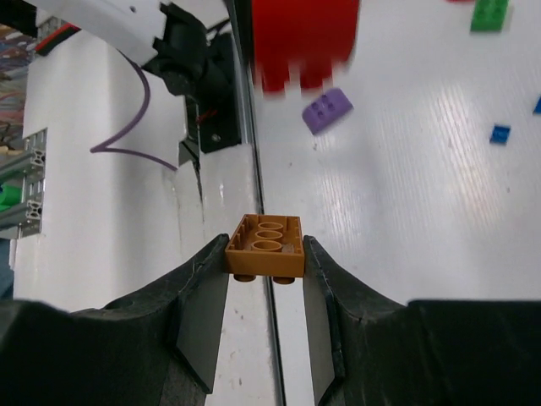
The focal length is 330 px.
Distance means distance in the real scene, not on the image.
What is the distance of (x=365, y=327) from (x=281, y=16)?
0.303ft

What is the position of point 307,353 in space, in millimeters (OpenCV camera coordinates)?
(36, 183, 397)

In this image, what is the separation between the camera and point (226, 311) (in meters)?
0.450

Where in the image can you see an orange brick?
[265,248]

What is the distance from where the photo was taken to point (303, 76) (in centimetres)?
11.5

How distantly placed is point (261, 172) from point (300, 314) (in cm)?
19.9

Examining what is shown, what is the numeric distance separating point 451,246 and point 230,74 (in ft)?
1.298

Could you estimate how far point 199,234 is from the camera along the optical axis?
505 millimetres

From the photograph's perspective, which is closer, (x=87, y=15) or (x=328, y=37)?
(x=328, y=37)

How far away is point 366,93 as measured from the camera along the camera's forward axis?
1.403 ft

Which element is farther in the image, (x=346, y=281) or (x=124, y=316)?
(x=346, y=281)

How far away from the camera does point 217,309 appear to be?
117 millimetres

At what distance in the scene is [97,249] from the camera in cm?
60.1

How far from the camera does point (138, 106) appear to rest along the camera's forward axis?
62.5cm

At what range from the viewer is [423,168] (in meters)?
0.379

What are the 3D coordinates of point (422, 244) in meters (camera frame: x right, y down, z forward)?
(0.160, 0.047, 0.366)

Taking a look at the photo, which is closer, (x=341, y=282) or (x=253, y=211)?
(x=341, y=282)

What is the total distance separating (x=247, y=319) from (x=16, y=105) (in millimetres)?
2004
